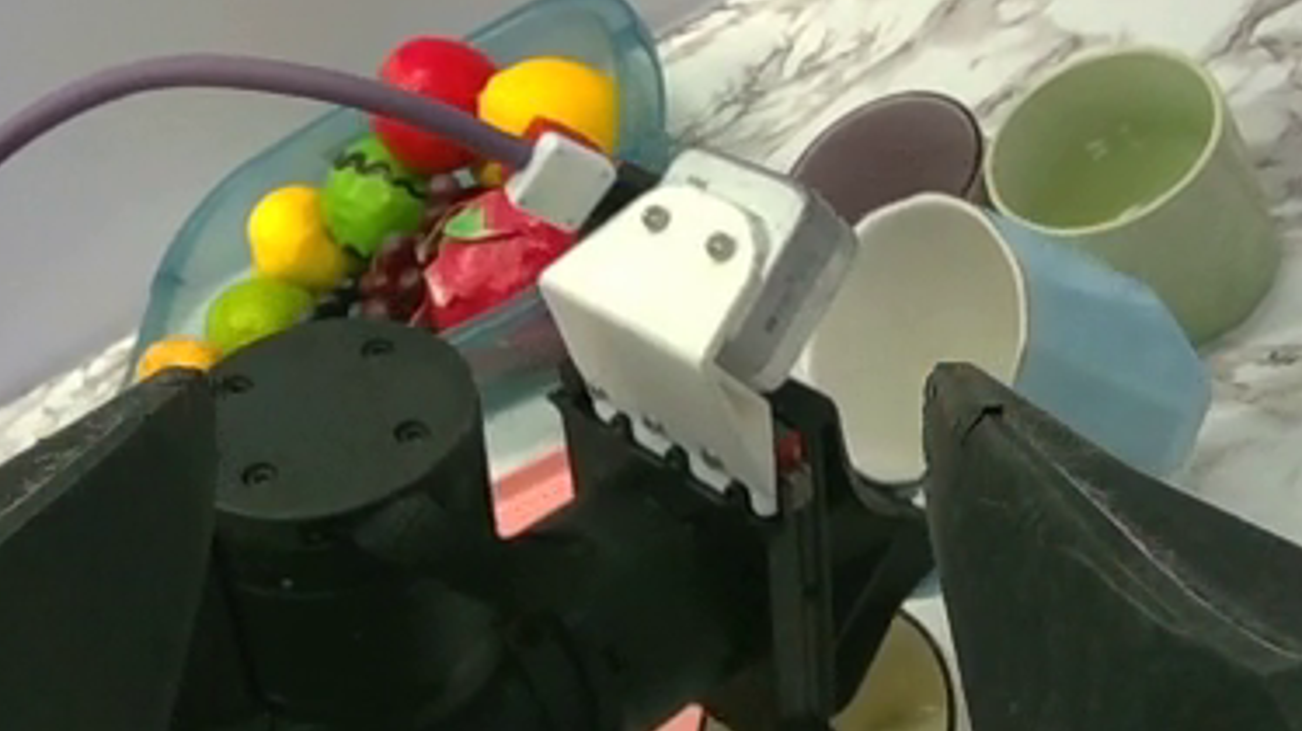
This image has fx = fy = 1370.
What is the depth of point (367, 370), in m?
0.26
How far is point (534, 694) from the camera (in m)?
0.29
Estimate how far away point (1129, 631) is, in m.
0.09
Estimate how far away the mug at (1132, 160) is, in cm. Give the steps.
Real size ≈ 11.2 cm
Edges: (1029, 90), (1280, 260)
Size in the image = √((1280 - 1029)² + (260 - 90)²) = 303 px
Distance from the camera = focal length × real size / size in the image = 1370 × 11.2 / 303 = 50.6 cm
